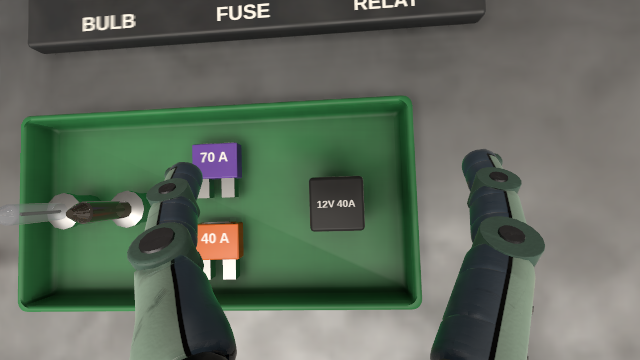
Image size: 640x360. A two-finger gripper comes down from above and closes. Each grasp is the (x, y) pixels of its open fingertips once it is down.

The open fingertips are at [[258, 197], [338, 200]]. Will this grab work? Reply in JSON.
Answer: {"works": false, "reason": "finger_hits_object"}

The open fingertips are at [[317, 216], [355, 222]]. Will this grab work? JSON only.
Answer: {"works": false, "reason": "too_narrow"}

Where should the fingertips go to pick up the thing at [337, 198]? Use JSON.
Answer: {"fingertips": [[297, 201], [378, 201]]}

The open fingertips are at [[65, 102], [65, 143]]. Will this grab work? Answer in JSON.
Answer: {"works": false, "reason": "off_balance"}

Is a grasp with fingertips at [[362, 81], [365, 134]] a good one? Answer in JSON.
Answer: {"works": false, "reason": "off_balance"}

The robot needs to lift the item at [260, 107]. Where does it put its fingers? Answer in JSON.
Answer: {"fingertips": [[217, 94], [218, 136]]}

